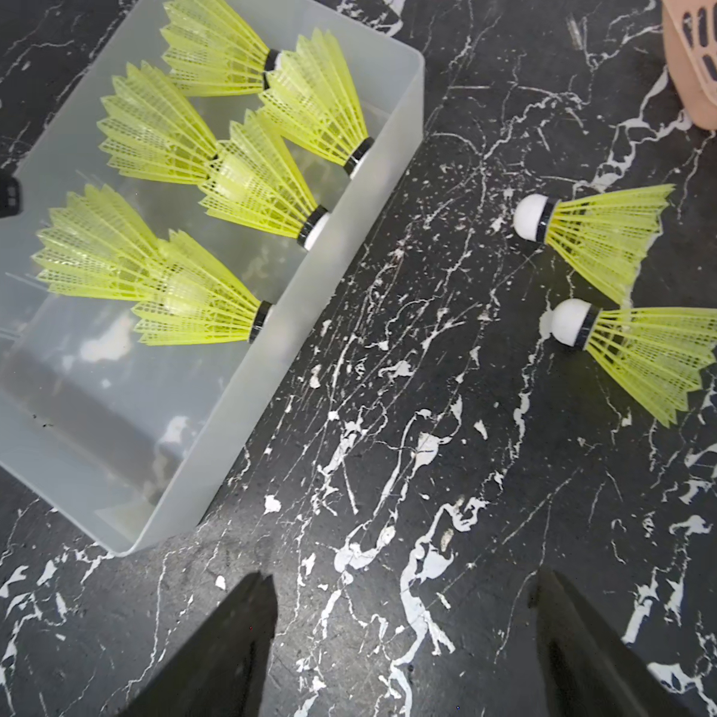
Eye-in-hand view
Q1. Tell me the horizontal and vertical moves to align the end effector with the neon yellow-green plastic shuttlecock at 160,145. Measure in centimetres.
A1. Left 14.4 cm and up 9.0 cm

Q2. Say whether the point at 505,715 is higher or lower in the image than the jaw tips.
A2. Lower

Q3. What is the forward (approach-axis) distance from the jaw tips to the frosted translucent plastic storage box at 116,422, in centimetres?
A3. Around 15.0 cm

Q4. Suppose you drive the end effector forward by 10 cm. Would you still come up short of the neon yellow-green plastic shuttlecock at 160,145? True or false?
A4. True

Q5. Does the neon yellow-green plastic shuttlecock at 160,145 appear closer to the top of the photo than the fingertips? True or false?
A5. True

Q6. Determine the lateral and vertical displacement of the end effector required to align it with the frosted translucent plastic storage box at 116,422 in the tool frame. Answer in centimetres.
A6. Left 18.5 cm and down 5.8 cm

